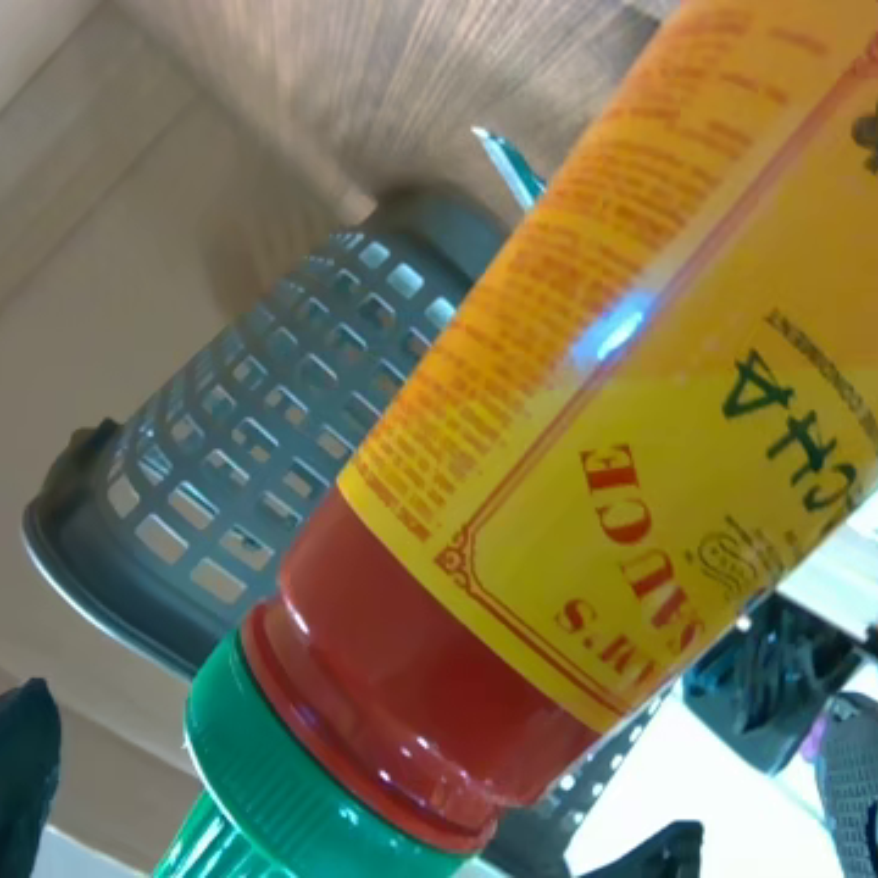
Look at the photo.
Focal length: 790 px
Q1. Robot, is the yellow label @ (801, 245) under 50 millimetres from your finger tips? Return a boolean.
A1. false

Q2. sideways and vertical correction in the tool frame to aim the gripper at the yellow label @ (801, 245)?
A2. You'd move 38 millimetres right and 55 millimetres up.

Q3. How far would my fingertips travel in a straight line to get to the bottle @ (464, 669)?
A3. About 10 millimetres from the bottle @ (464, 669).

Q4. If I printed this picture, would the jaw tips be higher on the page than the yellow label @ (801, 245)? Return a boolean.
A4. False.

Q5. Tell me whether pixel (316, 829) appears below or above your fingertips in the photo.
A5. Pixel (316, 829) appears below the fingertips in the photo.

